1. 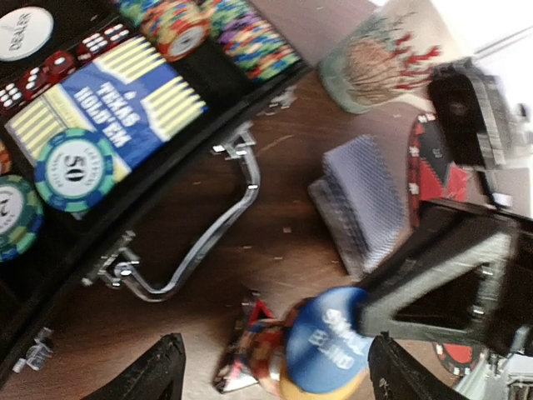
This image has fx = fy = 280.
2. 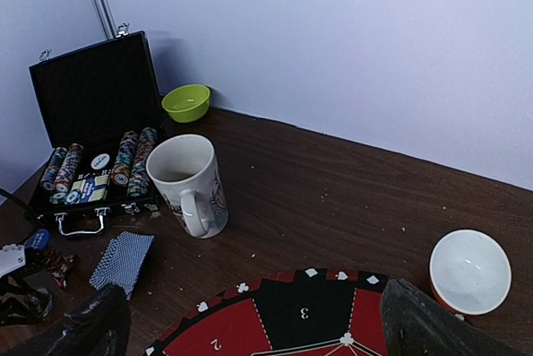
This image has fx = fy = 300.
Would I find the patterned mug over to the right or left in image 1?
Right
